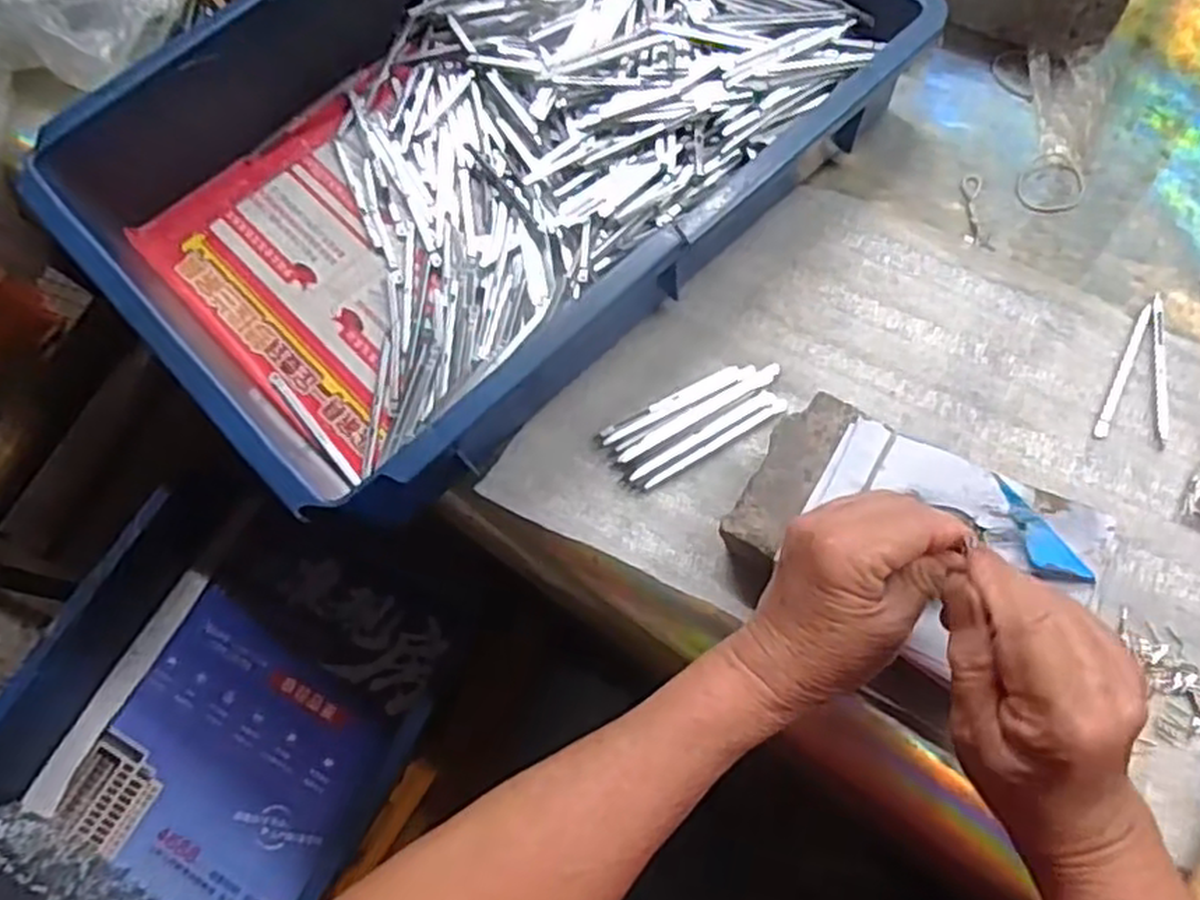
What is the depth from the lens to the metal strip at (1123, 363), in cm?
45.7
